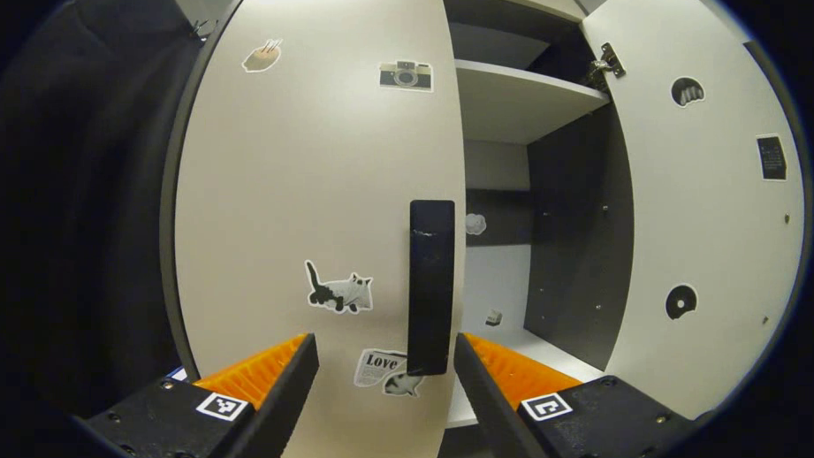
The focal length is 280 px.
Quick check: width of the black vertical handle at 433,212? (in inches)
about 1.1 in
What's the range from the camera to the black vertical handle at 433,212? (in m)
about 0.179 m
